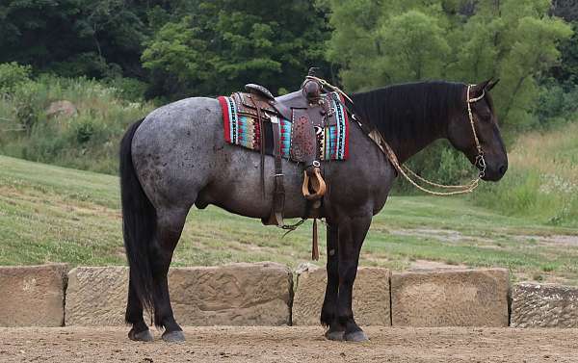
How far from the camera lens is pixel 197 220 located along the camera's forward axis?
28.4 metres

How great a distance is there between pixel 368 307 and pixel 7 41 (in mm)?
61066

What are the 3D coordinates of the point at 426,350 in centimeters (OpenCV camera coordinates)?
(100, 124, 1286)

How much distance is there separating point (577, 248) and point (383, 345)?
1437cm

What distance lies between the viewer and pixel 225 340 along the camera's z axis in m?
13.8

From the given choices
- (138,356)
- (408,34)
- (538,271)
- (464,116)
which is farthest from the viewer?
(408,34)

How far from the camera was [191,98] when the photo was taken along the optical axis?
45.9 feet

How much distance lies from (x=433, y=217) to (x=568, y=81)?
37.4m

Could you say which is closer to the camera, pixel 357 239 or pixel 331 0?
pixel 357 239

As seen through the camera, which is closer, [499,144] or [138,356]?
[138,356]

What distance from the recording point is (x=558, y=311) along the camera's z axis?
15660 millimetres

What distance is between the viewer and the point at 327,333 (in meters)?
14.2

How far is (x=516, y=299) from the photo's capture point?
1578 centimetres

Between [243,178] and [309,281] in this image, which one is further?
[309,281]

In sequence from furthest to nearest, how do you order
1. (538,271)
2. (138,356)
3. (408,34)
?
1. (408,34)
2. (538,271)
3. (138,356)

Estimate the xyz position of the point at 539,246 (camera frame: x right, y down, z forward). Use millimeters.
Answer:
(3971, 1021, 27815)

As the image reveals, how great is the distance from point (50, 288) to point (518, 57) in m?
32.3

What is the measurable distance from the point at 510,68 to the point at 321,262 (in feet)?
84.1

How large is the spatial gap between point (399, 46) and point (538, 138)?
10288mm

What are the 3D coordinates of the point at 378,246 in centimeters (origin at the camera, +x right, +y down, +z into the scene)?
(129, 95, 2546)

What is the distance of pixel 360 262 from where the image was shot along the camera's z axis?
22452 millimetres

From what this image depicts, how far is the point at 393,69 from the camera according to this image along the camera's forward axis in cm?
4828

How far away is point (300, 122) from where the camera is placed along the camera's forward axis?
1395 cm
